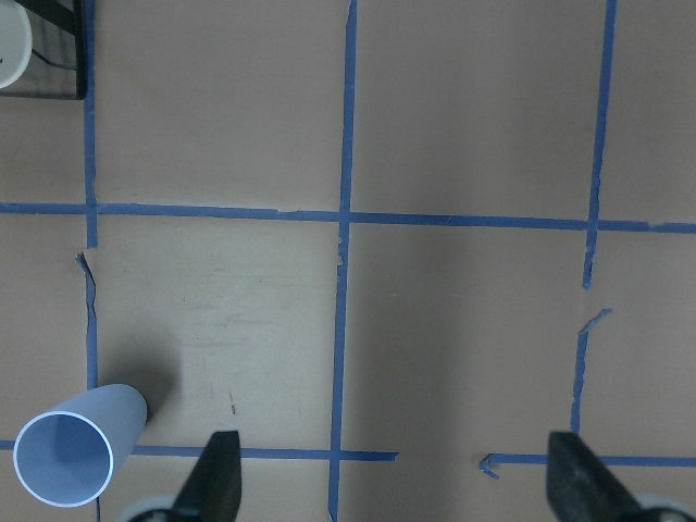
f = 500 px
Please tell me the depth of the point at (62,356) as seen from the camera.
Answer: ~49.5 cm
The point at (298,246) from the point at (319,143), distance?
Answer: ~10.1 cm
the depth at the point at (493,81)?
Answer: ~47.5 cm
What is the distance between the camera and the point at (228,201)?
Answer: ~48.2 cm
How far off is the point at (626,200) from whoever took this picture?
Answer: ~48.8 cm
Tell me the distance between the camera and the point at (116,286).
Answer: ~48.8 cm
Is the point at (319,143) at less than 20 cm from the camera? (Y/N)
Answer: N
